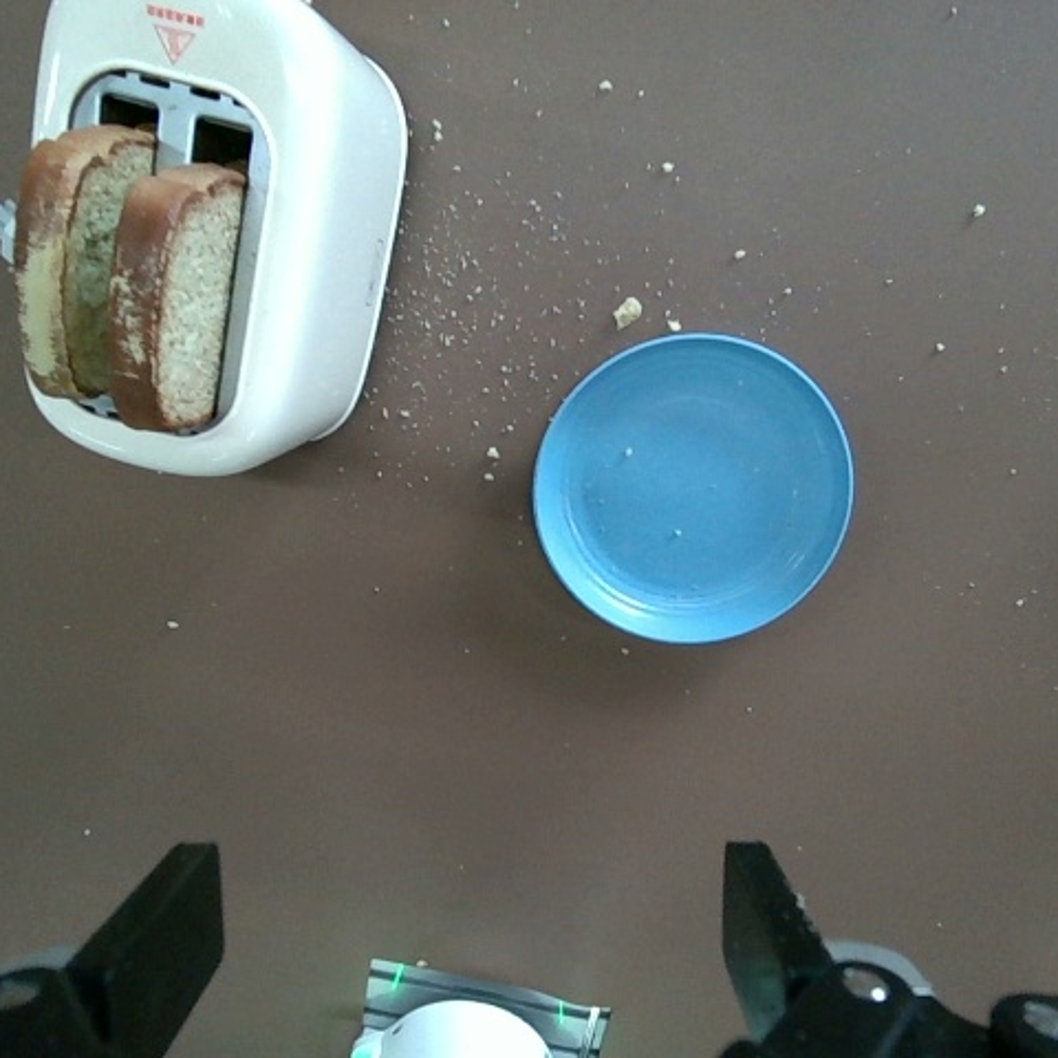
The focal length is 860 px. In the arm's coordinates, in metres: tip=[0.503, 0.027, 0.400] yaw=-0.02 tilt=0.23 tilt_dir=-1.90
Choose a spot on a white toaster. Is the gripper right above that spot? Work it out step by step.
White toaster: pixel (329, 245)
Going straight down, the gripper lands at: (556, 449)
Error right in the picture ~ -0.100 m
Error up in the picture ~ 0.119 m
Picture right, in the arm's axes = (cos(yaw), sin(yaw)) = (cos(-0.02), sin(-0.02)) = (1.000, -0.020)
Picture up, in the arm's axes = (-sin(yaw), cos(yaw)) = (0.020, 1.000)
Move = error right * picture right + error up * picture up = -0.100 * (1.000, -0.020) + 0.119 * (0.020, 1.000) = (-0.098, 0.121) m
Goal = tip + move = (0.503, 0.027) + (-0.098, 0.121) = (0.405, 0.148) m
Distance to move = sqrt((-0.098)**2 + 0.121**2) = 0.156 m
Lined up (within 0.02 m)? 0.156 >= 0.02, so no
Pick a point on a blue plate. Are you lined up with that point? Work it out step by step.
Blue plate: pixel (697, 488)
Going straight down, the gripper lands at: (556, 449)
Error right in the picture ~ 0.090 m
Error up in the picture ~ -0.029 m
Picture right, in the arm's axes = (cos(yaw), sin(yaw)) = (cos(-0.02), sin(-0.02)) = (1.000, -0.020)
Picture up, in the arm's axes = (-sin(yaw), cos(yaw)) = (0.020, 1.000)
Move = error right * picture right + error up * picture up = 0.090 * (1.000, -0.020) + (-0.029) * (0.020, 1.000) = (0.089, -0.031) m
Goal = tip + move = (0.503, 0.027) + (0.089, -0.031) = (0.592, -0.004) m
Distance to move = sqrt(0.089**2 + (-0.031)**2) = 0.094 m
Lined up (within 0.02 m)? 0.094 >= 0.02, so no
